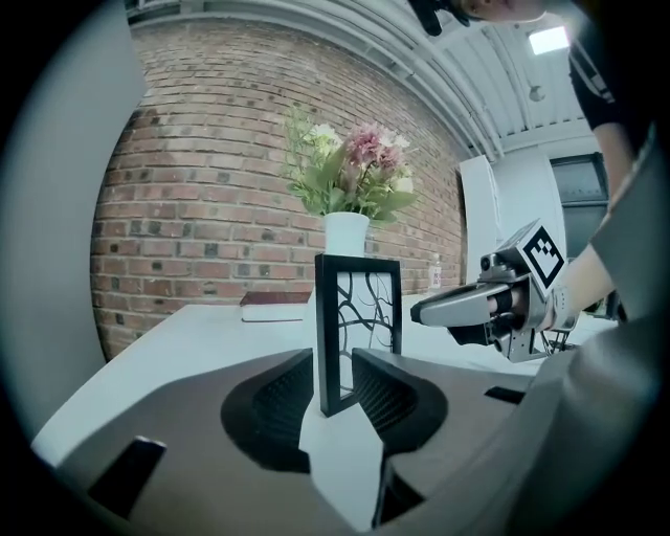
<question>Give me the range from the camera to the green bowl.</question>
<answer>not in view</answer>
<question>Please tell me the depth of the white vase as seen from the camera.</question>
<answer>17.4 centimeters</answer>
